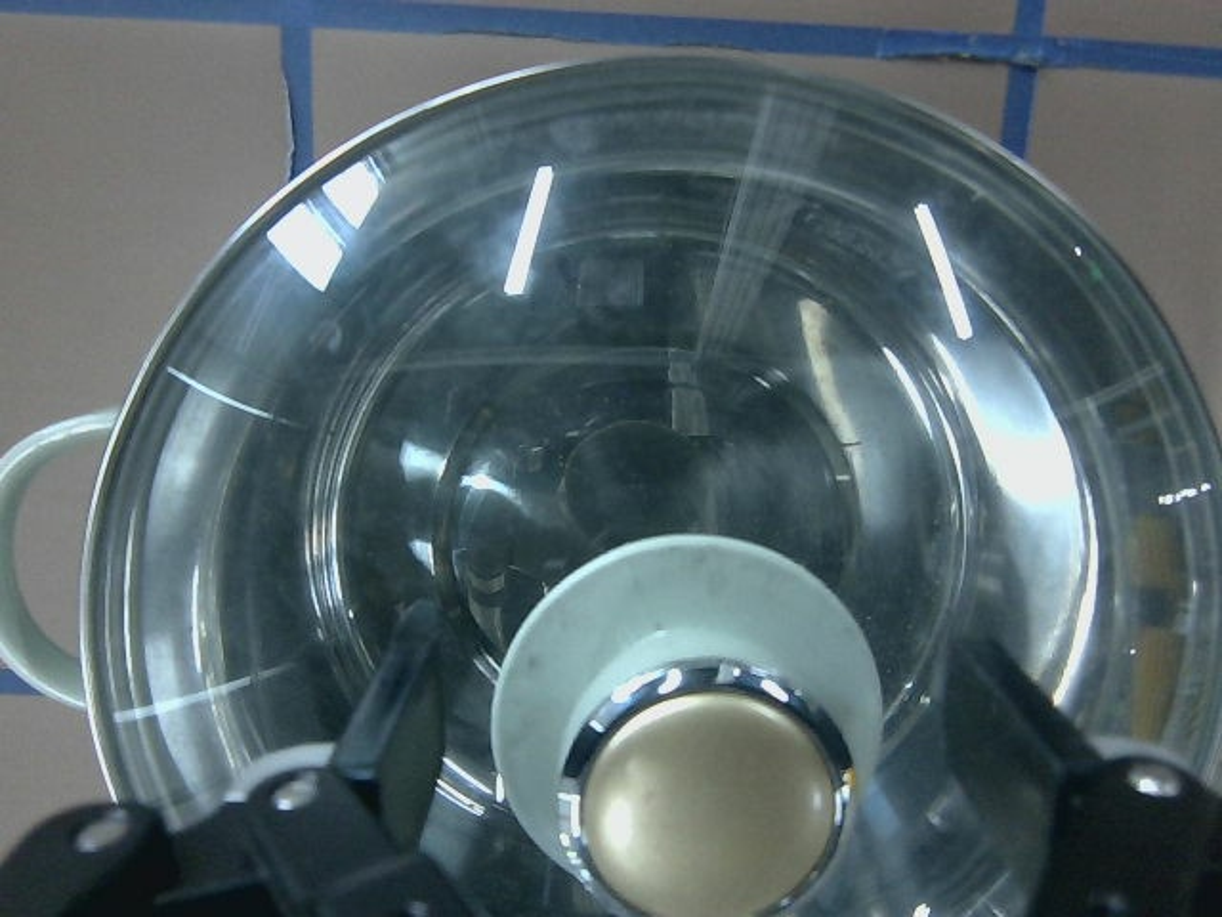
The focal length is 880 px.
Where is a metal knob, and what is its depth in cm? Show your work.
Location: (711, 788)
Edge pixels: (579, 803), (841, 803)
Size in the image = 841 - 579 = 262 px
Real size ≈ 3.7 cm
Depth = focal length · real size / size in the image = 880 · 3.7 / 262 = 12.4 cm
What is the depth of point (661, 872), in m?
0.12
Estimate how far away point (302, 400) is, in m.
0.19
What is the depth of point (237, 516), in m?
0.19
